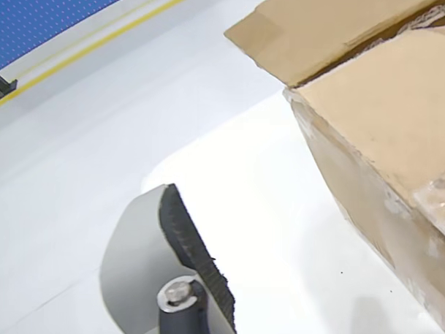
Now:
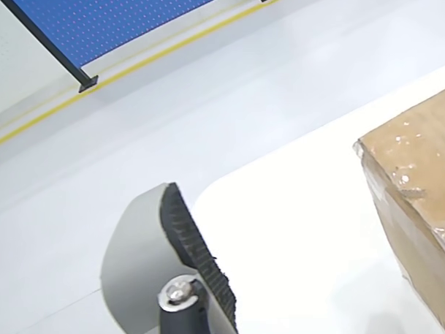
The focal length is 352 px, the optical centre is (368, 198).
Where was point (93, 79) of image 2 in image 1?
[12, 84]
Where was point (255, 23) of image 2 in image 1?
[184, 13]
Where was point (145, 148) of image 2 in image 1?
[78, 152]
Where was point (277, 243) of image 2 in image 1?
[227, 210]
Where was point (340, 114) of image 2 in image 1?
hidden
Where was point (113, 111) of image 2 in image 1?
[38, 116]
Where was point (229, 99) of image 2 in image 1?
[166, 94]
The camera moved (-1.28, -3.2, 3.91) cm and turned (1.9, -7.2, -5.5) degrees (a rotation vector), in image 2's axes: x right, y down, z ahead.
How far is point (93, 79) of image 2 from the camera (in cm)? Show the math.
Match in image 1: (12, 84)
Lens distortion: too large to triangulate
Depth ≈ 232.7 cm
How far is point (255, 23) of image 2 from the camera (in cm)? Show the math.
Match in image 1: (184, 13)
Lens distortion: too large to triangulate
Depth ≈ 227.6 cm
